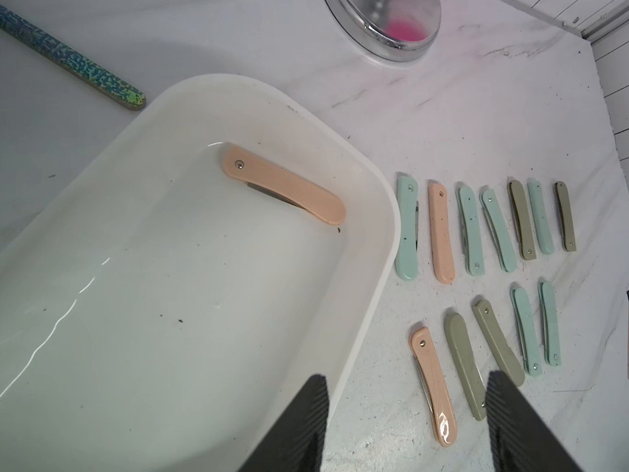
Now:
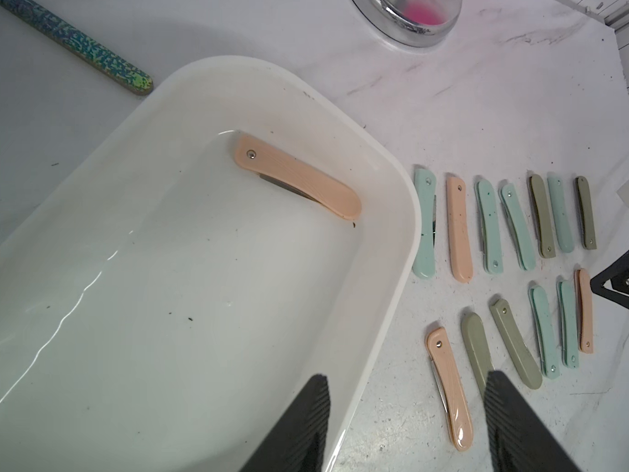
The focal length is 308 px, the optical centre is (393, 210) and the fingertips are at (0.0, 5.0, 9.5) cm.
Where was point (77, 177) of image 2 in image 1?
[75, 187]
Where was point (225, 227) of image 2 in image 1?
[214, 233]
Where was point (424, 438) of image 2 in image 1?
[409, 435]
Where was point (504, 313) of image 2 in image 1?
[486, 313]
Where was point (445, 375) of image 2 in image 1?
[429, 374]
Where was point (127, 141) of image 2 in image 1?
[121, 153]
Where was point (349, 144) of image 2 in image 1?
[331, 153]
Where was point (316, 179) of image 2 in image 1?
[302, 187]
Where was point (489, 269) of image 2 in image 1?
[471, 271]
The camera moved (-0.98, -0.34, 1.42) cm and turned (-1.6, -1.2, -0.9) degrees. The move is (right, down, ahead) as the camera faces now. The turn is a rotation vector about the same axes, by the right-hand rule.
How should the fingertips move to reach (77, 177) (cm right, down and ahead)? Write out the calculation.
In image 1: (75, 187)
Lens distortion: small, but non-square pixels can throw off triangulation
Depth ≈ 13.0 cm
Right of the camera = (x - centre x) * depth / focal length = (77 - 393) * 13.0 / 308 = -13.3 cm
Down from the camera = (y - centre y) * depth / focal length = (177 - 210) * 13.0 / 308 = -1.4 cm
Offset = (right, down, depth) - fingertips = (-13.3, -1.4, 13.0) - (0.0, 5.0, 9.5) = (-13.3, -6.4, 3.5) cm
Between the fingers? no
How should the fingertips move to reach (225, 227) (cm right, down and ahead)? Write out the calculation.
In image 1: (214, 233)
Lens distortion: small
With the camera's turn undone = (214, 233) rotated by (1.6, 1.2, 0.9) degrees = (223, 221)
Disparity in y = 221 - 227 = -6 px, too small to triangulate
Depth ≈ 20.6 cm
Right of the camera ≈ -11.3 cm
Down from the camera ≈ 1.0 cm
Offset = (right, down, depth) - fingertips = (-11.3, 1.0, 20.6) - (0.0, 5.0, 9.5) = (-11.3, -4.0, 11.1) cm
Between the fingers? no
